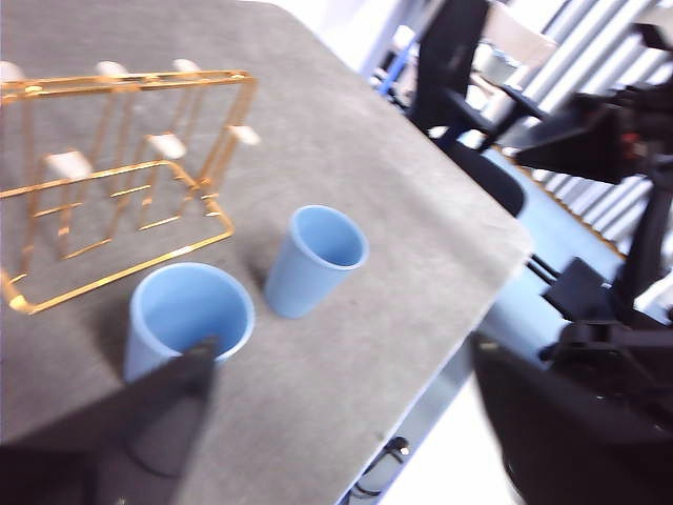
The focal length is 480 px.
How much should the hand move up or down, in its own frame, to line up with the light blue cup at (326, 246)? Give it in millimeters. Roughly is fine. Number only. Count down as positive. 94
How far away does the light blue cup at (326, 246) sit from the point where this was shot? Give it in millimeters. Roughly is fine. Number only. 491
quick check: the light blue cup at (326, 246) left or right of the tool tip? left
